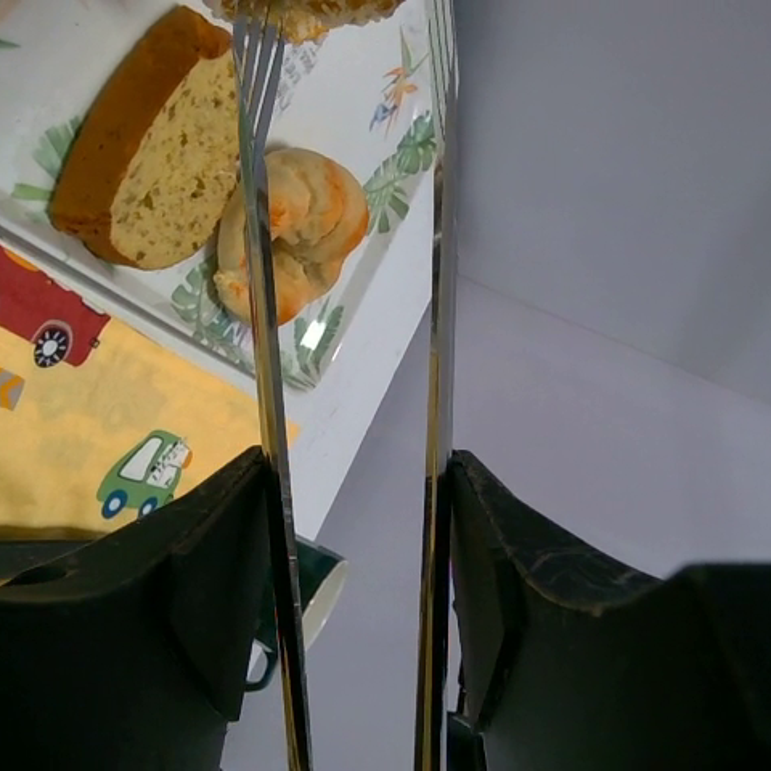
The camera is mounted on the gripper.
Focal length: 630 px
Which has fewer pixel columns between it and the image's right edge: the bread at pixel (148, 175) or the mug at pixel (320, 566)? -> the mug
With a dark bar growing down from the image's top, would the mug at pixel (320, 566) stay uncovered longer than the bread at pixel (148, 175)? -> yes
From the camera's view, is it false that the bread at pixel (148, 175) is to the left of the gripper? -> no
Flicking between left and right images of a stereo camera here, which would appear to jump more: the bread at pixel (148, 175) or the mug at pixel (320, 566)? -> the bread
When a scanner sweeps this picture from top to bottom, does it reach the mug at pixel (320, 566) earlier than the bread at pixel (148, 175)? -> no
